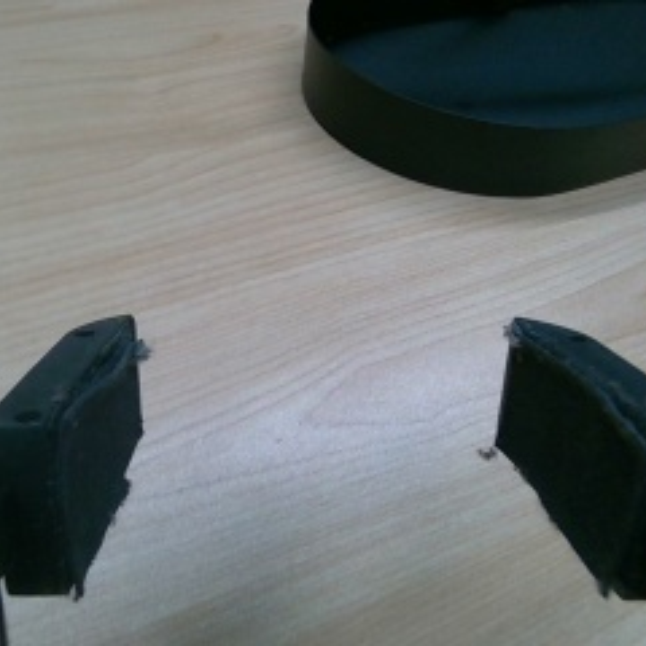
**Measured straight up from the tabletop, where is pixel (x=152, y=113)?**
It's 0mm up.

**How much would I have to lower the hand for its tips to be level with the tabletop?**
The tips are 48mm up.

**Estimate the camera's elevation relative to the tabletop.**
It's 139mm up.

